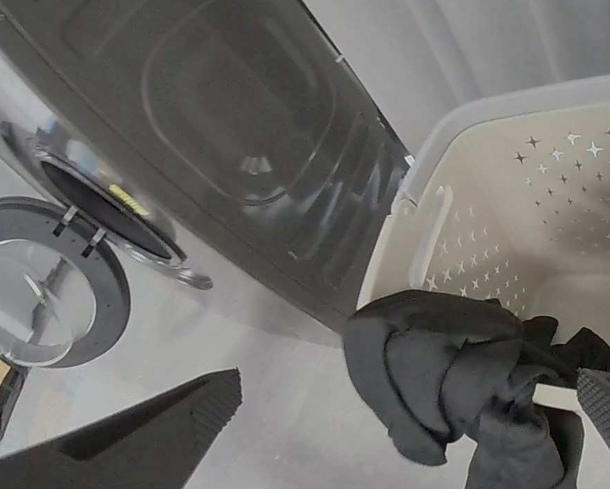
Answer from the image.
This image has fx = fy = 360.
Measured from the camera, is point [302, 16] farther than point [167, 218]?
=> Yes
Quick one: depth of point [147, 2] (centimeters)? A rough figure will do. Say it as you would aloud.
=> Thirty-eight centimetres
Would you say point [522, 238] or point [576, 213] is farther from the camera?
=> Point [522, 238]
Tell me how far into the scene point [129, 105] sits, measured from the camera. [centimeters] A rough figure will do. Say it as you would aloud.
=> Thirty-eight centimetres
